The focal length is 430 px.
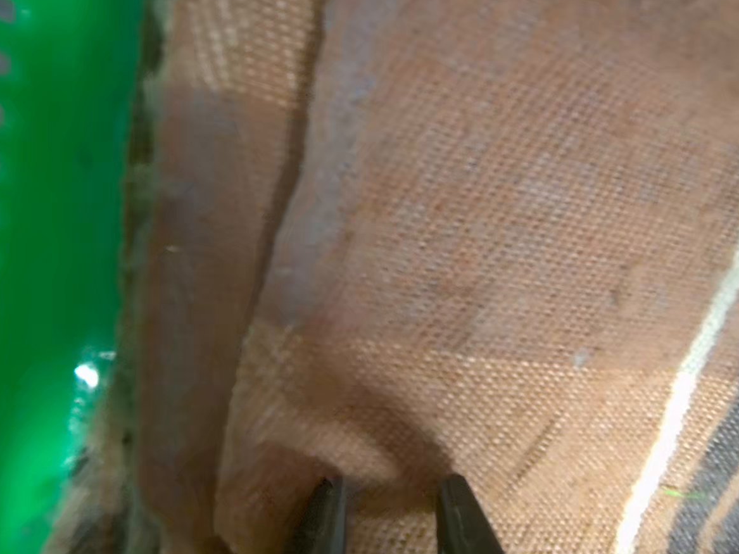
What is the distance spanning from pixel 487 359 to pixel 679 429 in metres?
0.06

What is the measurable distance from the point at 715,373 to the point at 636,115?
0.07m

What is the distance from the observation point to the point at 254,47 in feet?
0.23

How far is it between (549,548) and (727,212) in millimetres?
85

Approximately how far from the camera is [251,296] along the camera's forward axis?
8.0 centimetres

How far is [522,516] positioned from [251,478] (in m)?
0.06

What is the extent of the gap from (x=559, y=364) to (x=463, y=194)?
0.04 meters

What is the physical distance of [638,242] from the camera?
0.291 ft

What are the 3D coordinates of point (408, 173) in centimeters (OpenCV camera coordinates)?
(0.7, -1.8, 7.9)

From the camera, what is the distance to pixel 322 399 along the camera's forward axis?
0.09m

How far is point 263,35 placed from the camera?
0.07m

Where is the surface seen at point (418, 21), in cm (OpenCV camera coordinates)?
(0.9, -4.2, 7.2)

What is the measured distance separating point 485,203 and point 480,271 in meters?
0.01

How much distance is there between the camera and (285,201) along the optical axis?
0.251ft

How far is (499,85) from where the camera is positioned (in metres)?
0.08

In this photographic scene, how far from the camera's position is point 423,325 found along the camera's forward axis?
0.280 ft

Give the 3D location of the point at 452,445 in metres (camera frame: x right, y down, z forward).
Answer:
(0.018, 0.034, 0.092)

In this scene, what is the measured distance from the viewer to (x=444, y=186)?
80 millimetres

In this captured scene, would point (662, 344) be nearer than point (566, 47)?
No
